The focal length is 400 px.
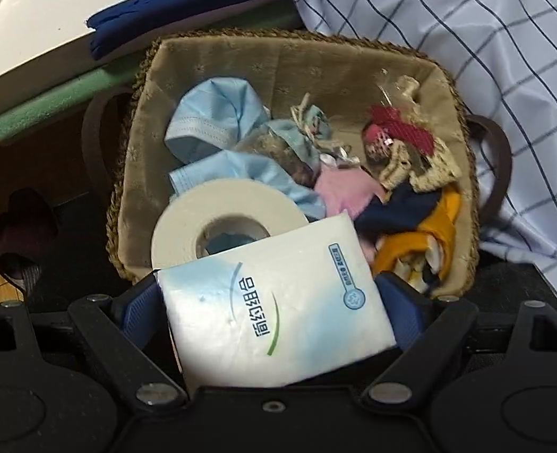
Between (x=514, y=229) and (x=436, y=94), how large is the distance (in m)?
0.116

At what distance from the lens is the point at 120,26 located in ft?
0.977

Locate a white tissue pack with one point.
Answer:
(277,306)

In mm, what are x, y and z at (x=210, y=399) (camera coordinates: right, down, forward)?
(-12, 30, 63)

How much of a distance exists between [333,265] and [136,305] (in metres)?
0.063

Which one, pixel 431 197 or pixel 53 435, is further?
pixel 431 197

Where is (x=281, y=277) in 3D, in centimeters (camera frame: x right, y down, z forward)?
(0.1, 1.6, 12.7)

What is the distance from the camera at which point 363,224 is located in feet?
0.720

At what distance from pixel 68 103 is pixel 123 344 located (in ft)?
1.113

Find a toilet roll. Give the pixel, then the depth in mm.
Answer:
(219, 227), 227 mm

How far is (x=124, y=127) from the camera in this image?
24.0 cm

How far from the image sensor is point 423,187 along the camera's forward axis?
24.4 centimetres

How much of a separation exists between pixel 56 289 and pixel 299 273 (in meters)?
0.154

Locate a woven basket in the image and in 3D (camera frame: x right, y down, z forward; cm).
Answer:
[219,51], at (-4.4, -12.8, 27.0)

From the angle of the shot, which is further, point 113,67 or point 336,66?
point 113,67

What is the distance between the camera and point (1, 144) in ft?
1.075

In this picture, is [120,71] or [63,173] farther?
[63,173]

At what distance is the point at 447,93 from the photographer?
26.1cm

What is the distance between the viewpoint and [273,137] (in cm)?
27.6

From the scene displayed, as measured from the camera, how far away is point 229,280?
0.126 m
